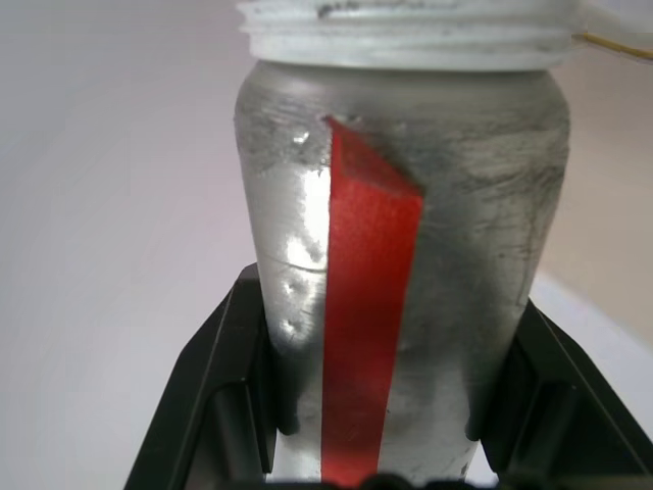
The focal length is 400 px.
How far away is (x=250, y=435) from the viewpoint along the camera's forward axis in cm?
6.5

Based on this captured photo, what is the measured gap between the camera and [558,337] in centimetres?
6.8

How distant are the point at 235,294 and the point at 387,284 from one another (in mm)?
32

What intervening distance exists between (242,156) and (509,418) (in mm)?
61

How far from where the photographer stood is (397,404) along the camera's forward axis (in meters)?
0.064

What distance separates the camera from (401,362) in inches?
2.34

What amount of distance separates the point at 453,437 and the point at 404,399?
1.6 cm

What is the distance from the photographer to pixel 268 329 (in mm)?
69

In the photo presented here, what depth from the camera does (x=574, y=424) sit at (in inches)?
2.38

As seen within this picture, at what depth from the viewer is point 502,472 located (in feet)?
0.235

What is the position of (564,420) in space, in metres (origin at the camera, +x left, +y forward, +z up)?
(-0.037, 0.062, -0.027)

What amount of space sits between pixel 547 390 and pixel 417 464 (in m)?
0.028

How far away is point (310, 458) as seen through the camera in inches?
3.00

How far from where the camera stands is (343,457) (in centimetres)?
7.3

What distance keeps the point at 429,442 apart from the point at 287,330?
1.30 inches

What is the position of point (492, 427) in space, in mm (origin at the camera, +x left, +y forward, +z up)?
(-30, 73, -33)

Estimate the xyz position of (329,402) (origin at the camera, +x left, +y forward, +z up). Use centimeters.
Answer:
(0.0, 6.6, -2.6)
